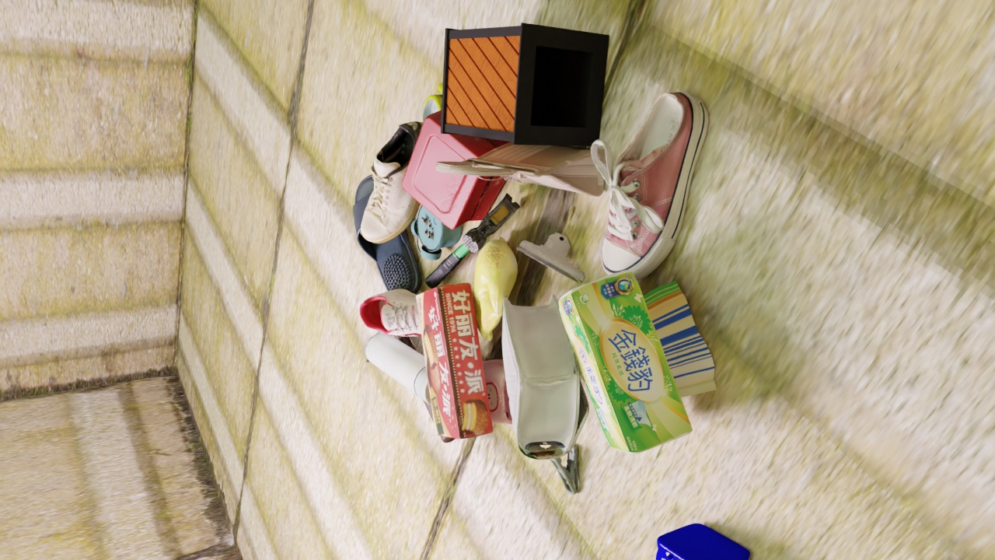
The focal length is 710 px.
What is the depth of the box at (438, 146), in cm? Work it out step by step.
Edges: (494, 140), (450, 228)
Physical size across the line of sight ≈ 15.4 cm
Size in pixels = √((494 − 450)² + (228 − 140)²) = 98 px
Distance from the camera = focal length × physical size ÷ size in pixels = 710 × 15.4 ÷ 98 = 111.6 cm
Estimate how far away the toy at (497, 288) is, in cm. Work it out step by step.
Edges: (502, 238), (484, 339)
Physical size across the line of sight ≈ 15.7 cm
Size in pixels = √((502 − 484)² + (339 − 238)²) = 103 px
Distance from the camera = focal length × physical size ÷ size in pixels = 710 × 15.7 ÷ 103 = 108.2 cm
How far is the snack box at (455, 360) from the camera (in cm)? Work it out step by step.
Edges: (443, 285), (466, 438)
Physical size across the line of sight ≈ 24.6 cm
Size in pixels = √((466 − 443)² + (438 − 285)²) = 155 px
Distance from the camera = focal length × physical size ÷ size in pixels = 710 × 24.6 ÷ 155 = 112.7 cm
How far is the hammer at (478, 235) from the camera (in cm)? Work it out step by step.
Edges: (513, 201), (427, 287)
Physical size across the line of sight ≈ 19.7 cm
Size in pixels = √((513 − 427)² + (287 − 201)²) = 122 px
Distance from the camera = focal length × physical size ÷ size in pixels = 710 × 19.7 ÷ 122 = 114.6 cm
